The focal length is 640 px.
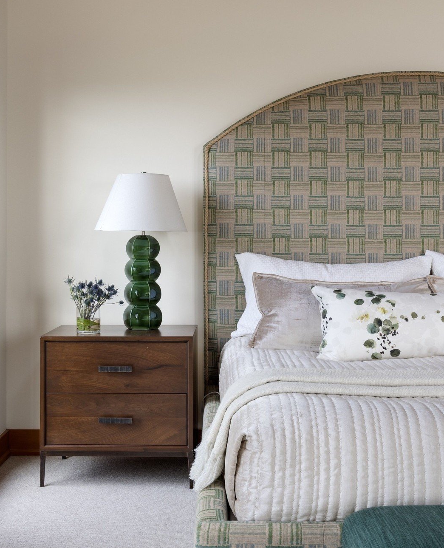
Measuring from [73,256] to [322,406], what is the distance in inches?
77.7

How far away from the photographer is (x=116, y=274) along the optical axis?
11.0ft

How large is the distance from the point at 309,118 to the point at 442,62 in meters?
0.76

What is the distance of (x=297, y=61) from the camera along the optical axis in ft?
11.1

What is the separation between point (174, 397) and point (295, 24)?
79.0 inches

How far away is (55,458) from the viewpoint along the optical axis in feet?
10.7

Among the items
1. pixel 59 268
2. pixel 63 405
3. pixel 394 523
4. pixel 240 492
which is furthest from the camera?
pixel 59 268

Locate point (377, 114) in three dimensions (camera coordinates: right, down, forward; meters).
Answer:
(0.79, -0.81, 3.34)

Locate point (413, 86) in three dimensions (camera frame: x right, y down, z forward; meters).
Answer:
(0.98, -0.96, 3.34)

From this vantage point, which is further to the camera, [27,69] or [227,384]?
[27,69]

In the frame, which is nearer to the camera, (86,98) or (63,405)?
(63,405)

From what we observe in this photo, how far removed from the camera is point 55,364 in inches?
112

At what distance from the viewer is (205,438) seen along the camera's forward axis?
202 cm

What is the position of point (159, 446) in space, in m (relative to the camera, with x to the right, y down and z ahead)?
(-0.28, 0.78, 2.86)

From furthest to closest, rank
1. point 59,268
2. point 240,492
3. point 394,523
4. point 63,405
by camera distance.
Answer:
point 59,268 > point 63,405 > point 240,492 > point 394,523

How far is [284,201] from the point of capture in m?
3.32

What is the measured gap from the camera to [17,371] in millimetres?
3351

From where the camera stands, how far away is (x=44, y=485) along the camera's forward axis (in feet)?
9.43

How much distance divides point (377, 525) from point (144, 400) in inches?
63.8

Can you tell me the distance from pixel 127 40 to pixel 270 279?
1.47m

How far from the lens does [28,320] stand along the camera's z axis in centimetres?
335

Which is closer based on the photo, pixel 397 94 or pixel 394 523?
pixel 394 523

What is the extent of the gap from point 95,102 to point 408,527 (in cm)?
269
